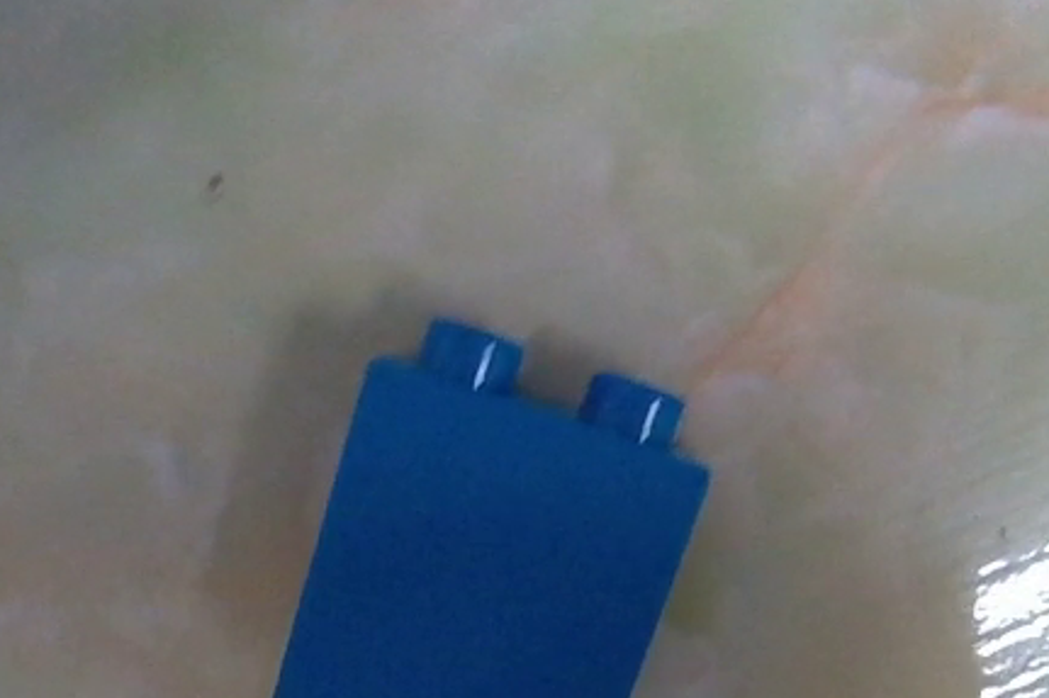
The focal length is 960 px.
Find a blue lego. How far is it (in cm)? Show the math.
Pixel: (487, 587)
Edges: (323, 520), (656, 629)
Size in pixels = √((656 − 323)² + (629 − 520)²) = 350 px
Real size ≈ 3.2 cm
Distance from the camera = focal length × real size ÷ size in pixels = 960 × 3.2 ÷ 350 = 8.8 cm
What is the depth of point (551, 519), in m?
0.085
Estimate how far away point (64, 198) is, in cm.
9.5
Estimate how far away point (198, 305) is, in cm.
9.7
